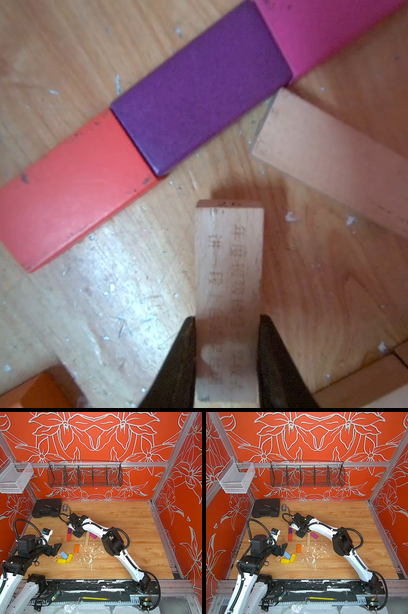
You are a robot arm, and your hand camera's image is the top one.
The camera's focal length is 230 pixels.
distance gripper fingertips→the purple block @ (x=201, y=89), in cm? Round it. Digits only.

9

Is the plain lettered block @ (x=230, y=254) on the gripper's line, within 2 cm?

no

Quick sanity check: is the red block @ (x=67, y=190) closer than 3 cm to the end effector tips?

no

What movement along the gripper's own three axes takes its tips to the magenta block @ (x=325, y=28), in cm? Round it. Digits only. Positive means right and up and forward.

+3, +10, +3

